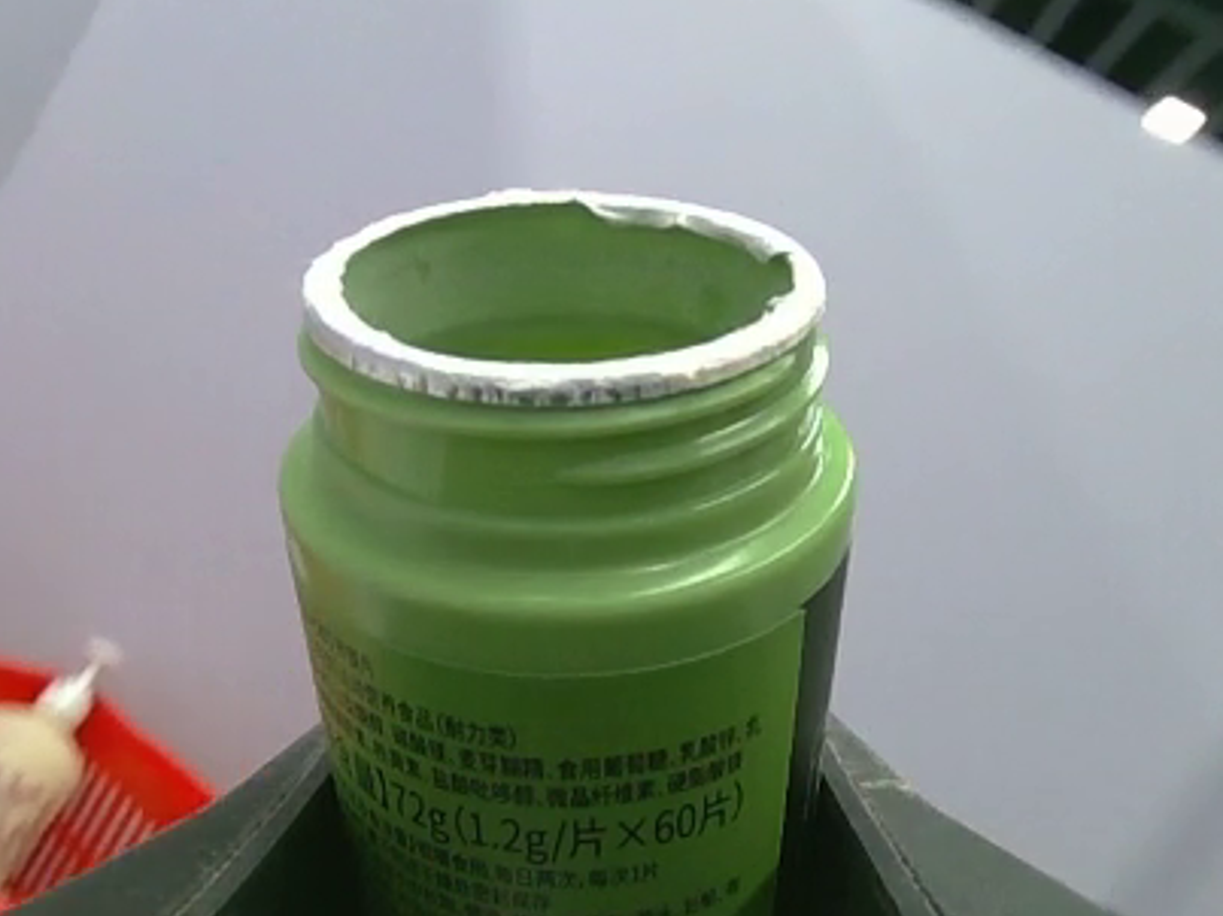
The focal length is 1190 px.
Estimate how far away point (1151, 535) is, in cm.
71.8
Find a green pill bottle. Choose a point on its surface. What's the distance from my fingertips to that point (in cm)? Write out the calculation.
Where the fingertips would meet: at (585, 740), depth ≈ 14.9 cm
Green pill bottle: at (562, 483), depth ≈ 8.1 cm
Ahead = object depth - fingertip depth = 8.1 - 14.9 = -6.8 cm
Right of the fingertips ≈ 0.1 cm
Down from the fingertips ≈ -2.6 cm
Distance = √(ahead² + right² + down²) = √((-6.8)² + 0.1² + (-2.6)²) = 7.3 cm
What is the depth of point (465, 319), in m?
0.109
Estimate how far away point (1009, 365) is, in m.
0.723
